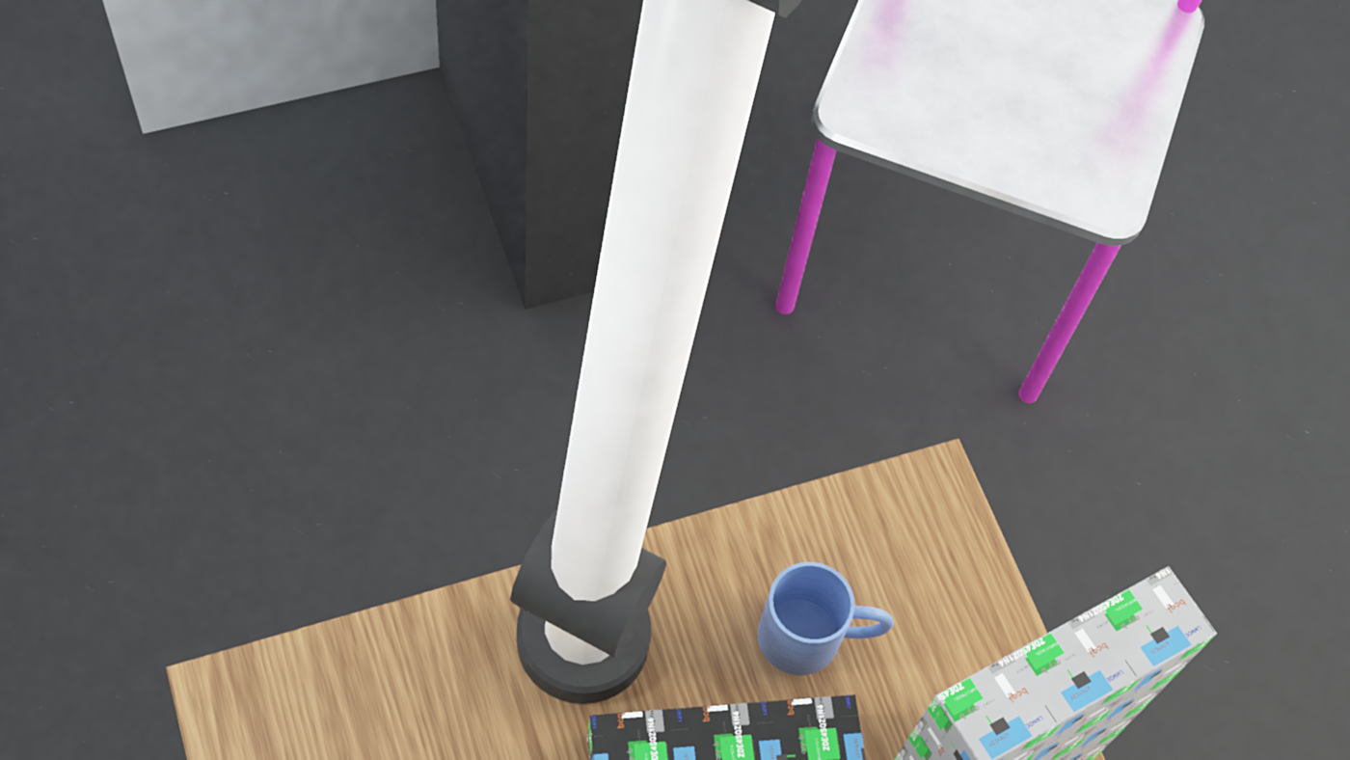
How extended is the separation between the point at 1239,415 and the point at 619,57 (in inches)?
43.67

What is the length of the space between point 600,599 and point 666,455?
1263mm

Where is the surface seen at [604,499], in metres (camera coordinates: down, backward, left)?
(0.079, -1.222, 0.047)

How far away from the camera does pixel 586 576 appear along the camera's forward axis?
1311 millimetres

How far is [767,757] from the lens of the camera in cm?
140.8

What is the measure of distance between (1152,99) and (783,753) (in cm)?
128.7

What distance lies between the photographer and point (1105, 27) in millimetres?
2433

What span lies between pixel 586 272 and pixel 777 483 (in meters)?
0.411

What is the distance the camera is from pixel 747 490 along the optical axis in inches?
101.72

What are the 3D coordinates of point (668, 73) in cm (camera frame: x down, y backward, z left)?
(-15.0, -89.7, 0.3)

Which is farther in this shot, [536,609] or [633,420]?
[536,609]

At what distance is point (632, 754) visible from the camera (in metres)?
1.401

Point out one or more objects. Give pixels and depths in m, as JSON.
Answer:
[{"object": "mug", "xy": [812, 615], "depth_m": 1.519}]

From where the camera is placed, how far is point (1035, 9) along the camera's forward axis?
2.438 m

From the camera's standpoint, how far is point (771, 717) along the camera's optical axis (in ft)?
4.670

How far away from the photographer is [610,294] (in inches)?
41.53

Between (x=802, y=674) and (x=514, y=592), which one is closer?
(x=514, y=592)

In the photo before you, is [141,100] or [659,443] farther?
[141,100]
